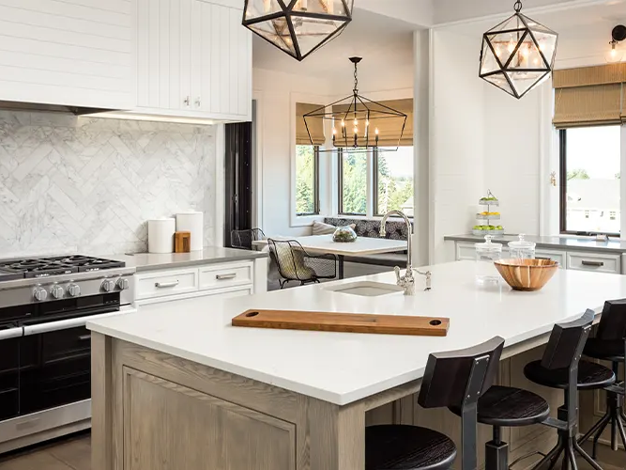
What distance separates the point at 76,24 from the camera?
3.92 meters

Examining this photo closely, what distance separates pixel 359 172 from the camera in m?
9.31

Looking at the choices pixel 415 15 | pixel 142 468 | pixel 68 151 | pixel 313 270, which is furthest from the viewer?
pixel 313 270

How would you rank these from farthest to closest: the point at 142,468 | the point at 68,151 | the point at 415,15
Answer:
the point at 415,15
the point at 68,151
the point at 142,468

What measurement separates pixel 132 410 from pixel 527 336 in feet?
4.50

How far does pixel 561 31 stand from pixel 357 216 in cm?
376

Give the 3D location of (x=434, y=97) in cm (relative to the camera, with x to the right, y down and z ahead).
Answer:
(102, -116, 606)

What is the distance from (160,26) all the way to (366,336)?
286 cm

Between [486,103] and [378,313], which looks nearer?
[378,313]

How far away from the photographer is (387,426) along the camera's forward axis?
7.41ft

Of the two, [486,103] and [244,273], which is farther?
[486,103]

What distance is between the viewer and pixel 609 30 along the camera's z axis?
5833 millimetres

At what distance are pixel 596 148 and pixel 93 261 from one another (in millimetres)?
4309

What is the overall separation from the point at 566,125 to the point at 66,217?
163 inches

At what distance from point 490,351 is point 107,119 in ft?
11.1

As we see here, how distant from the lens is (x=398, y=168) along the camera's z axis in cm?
899

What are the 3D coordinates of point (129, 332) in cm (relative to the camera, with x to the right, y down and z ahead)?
(-61, 32, 239)

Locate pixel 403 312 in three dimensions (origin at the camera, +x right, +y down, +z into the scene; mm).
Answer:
(340, 293, 2714)

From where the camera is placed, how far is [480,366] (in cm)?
196

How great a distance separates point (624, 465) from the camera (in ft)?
11.5

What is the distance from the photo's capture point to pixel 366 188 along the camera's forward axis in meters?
9.19

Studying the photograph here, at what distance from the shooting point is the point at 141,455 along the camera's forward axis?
8.03 ft

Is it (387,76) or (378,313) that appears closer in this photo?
(378,313)
